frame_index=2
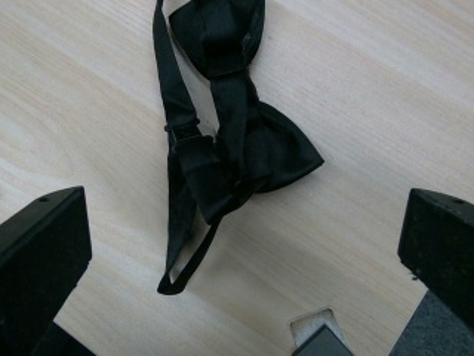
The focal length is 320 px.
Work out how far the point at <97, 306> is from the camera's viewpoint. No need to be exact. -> Measured from the camera, the point at <97, 306> is 145mm away.
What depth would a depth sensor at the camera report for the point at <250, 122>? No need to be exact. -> From where the picture was taken, the point at <250, 122> is about 132mm away.
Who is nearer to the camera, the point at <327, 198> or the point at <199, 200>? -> Comparing the point at <327, 198> and the point at <199, 200>, the smaller distance from the camera belongs to the point at <199, 200>.
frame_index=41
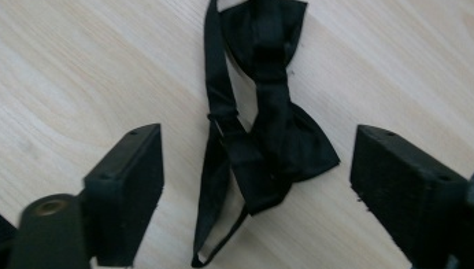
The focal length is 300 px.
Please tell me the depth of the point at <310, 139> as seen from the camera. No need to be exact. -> The distance between the lens and the point at <310, 139> is 152mm.
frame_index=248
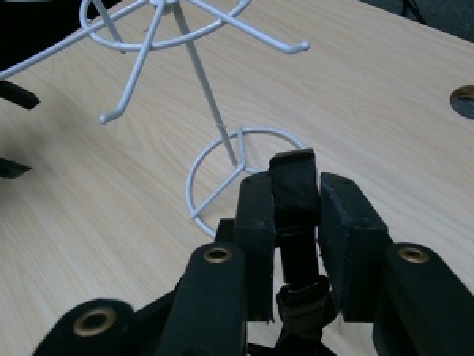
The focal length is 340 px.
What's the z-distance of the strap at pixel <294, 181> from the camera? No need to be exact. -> Measured from the camera, the strap at pixel <294, 181> is 102mm away.
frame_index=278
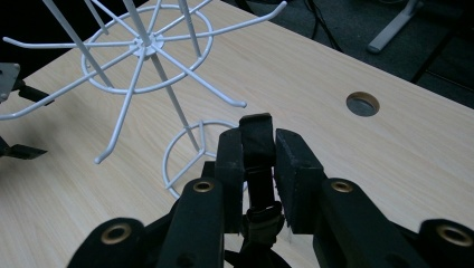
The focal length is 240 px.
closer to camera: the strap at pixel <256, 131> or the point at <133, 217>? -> Of the strap at pixel <256, 131> and the point at <133, 217>, the lower depth value goes to the strap at pixel <256, 131>.
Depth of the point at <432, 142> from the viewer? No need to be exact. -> Seen from the camera, the point at <432, 142> lies at a depth of 335mm.
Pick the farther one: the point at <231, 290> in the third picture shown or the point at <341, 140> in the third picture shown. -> Between the point at <231, 290> in the third picture shown and the point at <341, 140> in the third picture shown, the more distant from the lens is the point at <341, 140> in the third picture shown.
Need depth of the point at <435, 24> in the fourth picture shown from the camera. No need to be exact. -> The point at <435, 24> in the fourth picture shown is at a depth of 1341mm.
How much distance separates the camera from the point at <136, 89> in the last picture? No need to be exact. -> The z-distance from the camera to the point at <136, 89> in the last picture is 160mm.
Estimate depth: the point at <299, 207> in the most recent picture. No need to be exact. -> The range from the camera to the point at <299, 207> in the most recent picture is 79mm.
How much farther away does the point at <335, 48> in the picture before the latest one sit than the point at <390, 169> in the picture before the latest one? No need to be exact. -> The distance from the camera to the point at <335, 48> in the picture before the latest one exceeds that to the point at <390, 169> in the picture before the latest one by 105mm.
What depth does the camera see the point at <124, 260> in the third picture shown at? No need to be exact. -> The camera is separated from the point at <124, 260> in the third picture shown by 343mm.
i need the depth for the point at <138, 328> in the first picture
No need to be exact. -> The distance from the camera to the point at <138, 328> in the first picture is 143mm.
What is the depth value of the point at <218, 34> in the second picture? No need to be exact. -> The photo places the point at <218, 34> in the second picture at a depth of 150mm.
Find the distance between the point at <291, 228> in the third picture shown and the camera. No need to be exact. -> The distance between the lens and the point at <291, 228> in the third picture shown is 99mm.
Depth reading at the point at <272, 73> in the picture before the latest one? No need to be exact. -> The range from the camera to the point at <272, 73> in the picture before the latest one is 433mm.
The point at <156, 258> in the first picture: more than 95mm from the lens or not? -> yes
